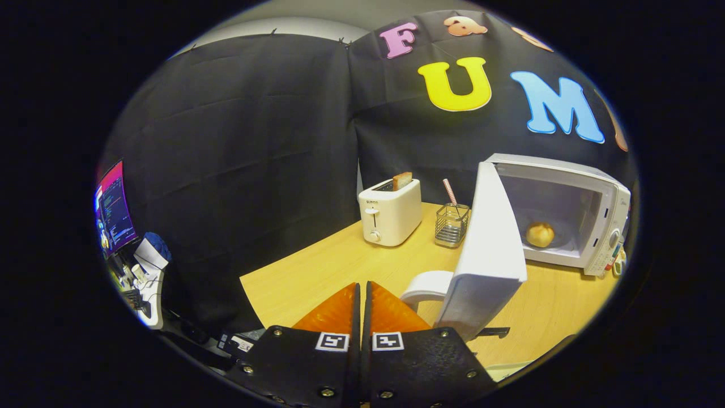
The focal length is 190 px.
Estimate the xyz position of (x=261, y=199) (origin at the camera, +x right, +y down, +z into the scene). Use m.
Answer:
(-0.432, -0.057, 0.669)

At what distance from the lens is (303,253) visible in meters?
0.517

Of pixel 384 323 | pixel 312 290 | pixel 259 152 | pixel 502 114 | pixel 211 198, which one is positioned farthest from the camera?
pixel 259 152

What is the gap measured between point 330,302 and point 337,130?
2.907 ft

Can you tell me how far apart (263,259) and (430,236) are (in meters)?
0.702

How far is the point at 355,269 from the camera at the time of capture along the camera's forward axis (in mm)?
420

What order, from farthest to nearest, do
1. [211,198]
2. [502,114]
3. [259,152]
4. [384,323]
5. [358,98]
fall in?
[358,98]
[259,152]
[211,198]
[502,114]
[384,323]

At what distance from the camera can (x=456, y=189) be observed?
0.689 meters

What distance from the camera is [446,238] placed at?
1.462 feet

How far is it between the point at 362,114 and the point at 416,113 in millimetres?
315

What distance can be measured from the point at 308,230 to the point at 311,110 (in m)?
0.647

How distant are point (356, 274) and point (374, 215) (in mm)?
170

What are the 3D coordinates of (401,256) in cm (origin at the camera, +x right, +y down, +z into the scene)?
(8.6, 12.8, 44.5)

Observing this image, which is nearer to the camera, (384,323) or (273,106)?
(384,323)

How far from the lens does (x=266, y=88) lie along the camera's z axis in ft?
1.742

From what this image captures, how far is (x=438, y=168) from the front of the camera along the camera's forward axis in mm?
711

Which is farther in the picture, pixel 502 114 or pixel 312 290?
pixel 502 114

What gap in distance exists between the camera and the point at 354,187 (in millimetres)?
969

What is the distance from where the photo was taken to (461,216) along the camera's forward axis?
1.487 ft

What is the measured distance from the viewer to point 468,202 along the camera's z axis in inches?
26.27

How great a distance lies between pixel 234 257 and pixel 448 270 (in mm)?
795

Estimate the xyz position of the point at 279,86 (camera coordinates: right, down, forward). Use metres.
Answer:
(-0.388, -0.630, 0.566)

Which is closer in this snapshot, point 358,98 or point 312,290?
point 312,290
